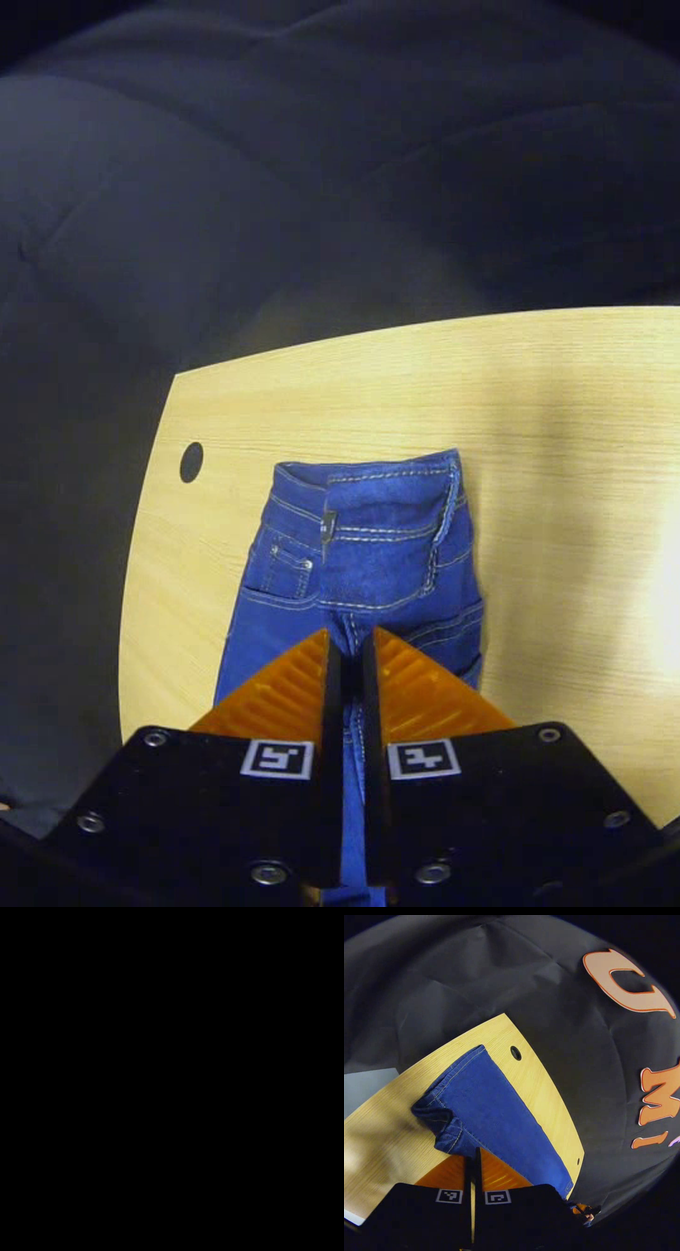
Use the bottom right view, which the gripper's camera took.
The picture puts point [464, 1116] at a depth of 0.257 metres.
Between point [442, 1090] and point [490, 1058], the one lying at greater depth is point [490, 1058].
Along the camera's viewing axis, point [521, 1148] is 0.359 metres out.
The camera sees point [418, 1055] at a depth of 0.697 metres.
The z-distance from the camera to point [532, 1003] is 0.476 metres.
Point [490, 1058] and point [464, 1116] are 0.187 metres apart.
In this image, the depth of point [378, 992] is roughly 0.270 metres.
